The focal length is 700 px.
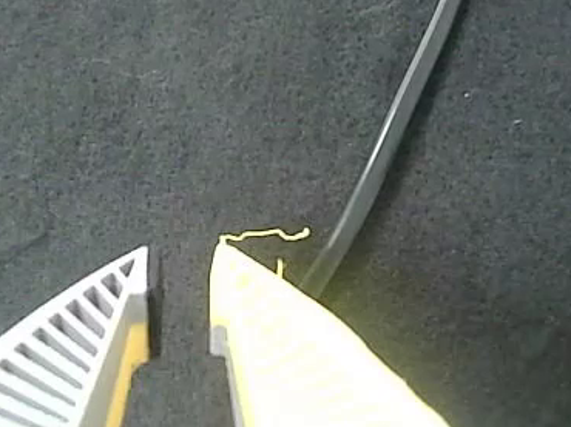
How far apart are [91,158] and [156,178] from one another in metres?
0.016

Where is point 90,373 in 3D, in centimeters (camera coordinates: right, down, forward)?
(-2.6, 2.2, 9.5)

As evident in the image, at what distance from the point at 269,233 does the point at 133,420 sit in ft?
0.157

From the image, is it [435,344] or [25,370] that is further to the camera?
[435,344]

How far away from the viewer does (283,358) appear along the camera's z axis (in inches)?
3.89

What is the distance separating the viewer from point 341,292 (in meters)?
0.145

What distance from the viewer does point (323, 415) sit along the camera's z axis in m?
0.088

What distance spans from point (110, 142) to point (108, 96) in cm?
1.1

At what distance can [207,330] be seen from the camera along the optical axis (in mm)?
148

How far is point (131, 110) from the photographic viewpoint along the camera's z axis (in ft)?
0.510

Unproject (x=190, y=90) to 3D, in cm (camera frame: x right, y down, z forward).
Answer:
(-2.1, -2.8, 15.4)

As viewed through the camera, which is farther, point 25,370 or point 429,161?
point 429,161

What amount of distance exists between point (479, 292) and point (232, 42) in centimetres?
7.2

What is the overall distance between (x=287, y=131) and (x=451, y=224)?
0.123 feet

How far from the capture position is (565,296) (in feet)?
0.461

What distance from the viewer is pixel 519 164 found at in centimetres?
14.4

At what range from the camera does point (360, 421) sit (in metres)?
0.087

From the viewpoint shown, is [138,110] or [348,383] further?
[138,110]

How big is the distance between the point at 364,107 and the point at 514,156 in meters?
0.030

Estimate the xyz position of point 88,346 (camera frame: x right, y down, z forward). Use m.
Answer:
(-0.029, 0.019, 0.102)

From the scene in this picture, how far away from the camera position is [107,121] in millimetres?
156
